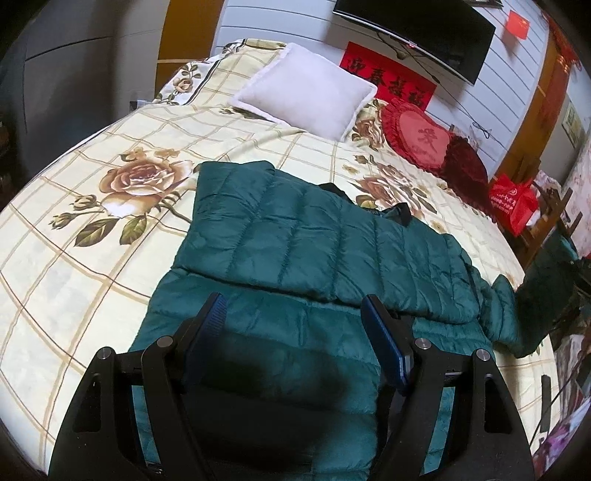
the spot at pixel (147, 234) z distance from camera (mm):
233
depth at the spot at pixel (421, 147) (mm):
877
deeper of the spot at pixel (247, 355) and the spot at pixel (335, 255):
spot at pixel (335, 255)
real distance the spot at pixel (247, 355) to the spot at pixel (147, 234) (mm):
186
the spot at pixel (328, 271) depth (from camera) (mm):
207
